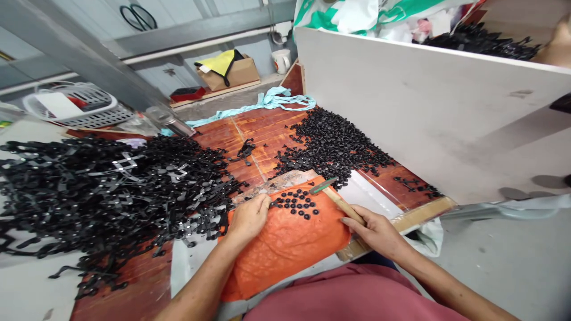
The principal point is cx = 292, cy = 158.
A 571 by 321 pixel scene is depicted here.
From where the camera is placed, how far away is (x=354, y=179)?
401 mm

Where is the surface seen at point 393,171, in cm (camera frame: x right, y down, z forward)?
(29.3, 4.9, 40.5)

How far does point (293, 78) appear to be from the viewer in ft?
2.03

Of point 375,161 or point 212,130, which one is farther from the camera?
point 212,130

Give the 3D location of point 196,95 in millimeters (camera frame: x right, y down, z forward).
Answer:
(-392, -343, 570)

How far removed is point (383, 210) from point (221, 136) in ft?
2.17

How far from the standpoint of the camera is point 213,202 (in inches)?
15.07

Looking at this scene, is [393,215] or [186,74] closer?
[393,215]

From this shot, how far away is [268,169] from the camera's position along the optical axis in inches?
18.33

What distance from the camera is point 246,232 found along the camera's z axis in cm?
26.2

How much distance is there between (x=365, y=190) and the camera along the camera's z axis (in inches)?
14.81

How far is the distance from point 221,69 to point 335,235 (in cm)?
79.4

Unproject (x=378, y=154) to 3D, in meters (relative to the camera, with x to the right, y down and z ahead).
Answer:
(0.269, -0.019, 0.440)

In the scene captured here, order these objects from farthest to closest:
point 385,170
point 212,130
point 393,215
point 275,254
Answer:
point 212,130 > point 385,170 > point 393,215 > point 275,254

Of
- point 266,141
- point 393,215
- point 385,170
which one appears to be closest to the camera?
point 393,215

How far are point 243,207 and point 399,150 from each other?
0.45 metres

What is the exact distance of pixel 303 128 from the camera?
0.55m

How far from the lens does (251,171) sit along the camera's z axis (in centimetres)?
47.3

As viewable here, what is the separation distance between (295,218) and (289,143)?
328mm

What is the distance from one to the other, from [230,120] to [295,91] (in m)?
0.38

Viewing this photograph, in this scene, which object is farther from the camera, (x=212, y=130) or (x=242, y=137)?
(x=212, y=130)

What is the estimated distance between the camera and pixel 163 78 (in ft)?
1.77

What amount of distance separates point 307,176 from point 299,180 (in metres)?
0.03
